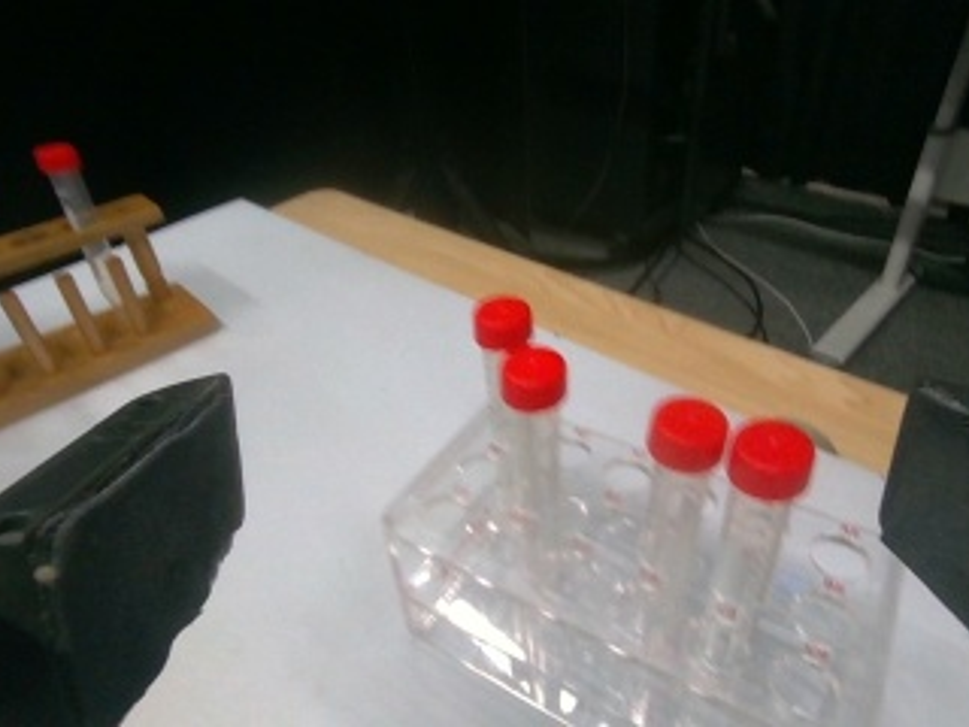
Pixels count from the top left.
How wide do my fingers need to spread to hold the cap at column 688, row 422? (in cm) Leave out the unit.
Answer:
1.8
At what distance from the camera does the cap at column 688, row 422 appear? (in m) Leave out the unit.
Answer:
0.175
